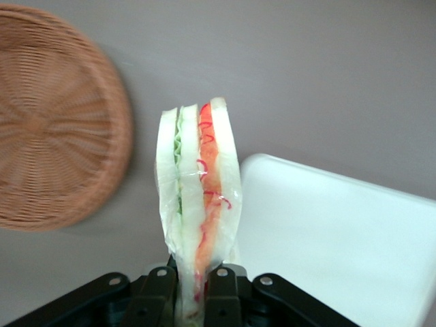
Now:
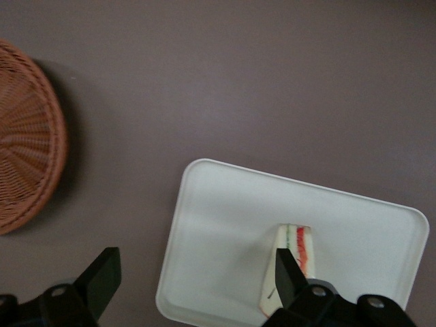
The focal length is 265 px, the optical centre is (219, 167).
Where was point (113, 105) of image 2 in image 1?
[172, 96]
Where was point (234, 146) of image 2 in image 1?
[292, 143]
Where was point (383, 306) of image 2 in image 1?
on the gripper
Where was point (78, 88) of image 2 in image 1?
[134, 76]
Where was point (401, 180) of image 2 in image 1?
out of view
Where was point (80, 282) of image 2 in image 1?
on the gripper
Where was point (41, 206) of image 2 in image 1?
[104, 199]
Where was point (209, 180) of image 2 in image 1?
[266, 175]
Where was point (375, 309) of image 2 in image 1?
on the gripper
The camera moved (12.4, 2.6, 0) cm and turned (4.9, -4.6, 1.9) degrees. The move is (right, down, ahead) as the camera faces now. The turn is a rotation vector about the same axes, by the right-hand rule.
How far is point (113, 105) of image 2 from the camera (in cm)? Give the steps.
Match in image 1: (172, 96)
Lens distortion: small
With the camera's turn undone = (172, 96) rotated by (-4.9, 4.6, -1.9) degrees = (192, 122)
Shift in x = 192 - 113 = 79 px
Pixels from centre = 192 - 219 = -27 px
Depth = (focal length * move right - pixels from centre * move ahead) / shift = (265 * 12.4 - (-27) * 0) / 79 = (3286 - 0) / 79 = 3286 / 79 = 41.6 cm
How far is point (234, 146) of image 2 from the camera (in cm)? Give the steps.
Match in image 1: (292, 143)
Lens distortion: small
With the camera's turn undone = (292, 143) rotated by (-4.9, 4.6, -1.9) degrees = (315, 163)
Shift in x = 315 - 234 = 81 px
Pixels from centre = 315 - 219 = 96 px
Depth = (focal length * move right - pixels from centre * move ahead) / shift = (265 * 12.4 - 96 * 0) / 81 = (3286 - 0) / 81 = 3286 / 81 = 40.6 cm
